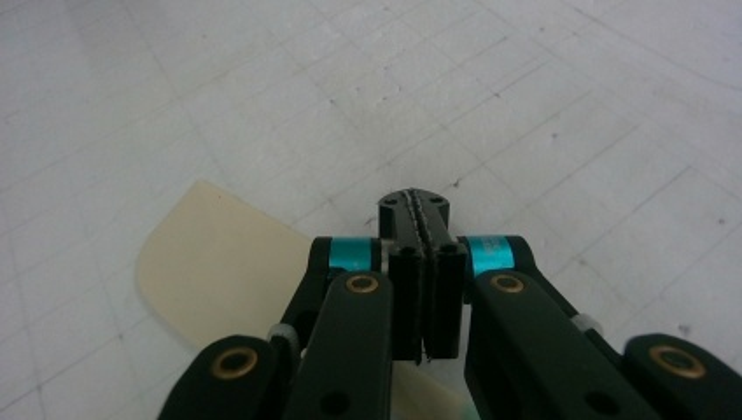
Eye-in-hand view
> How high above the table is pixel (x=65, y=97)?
~0.0 centimetres
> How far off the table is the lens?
~10.5 centimetres
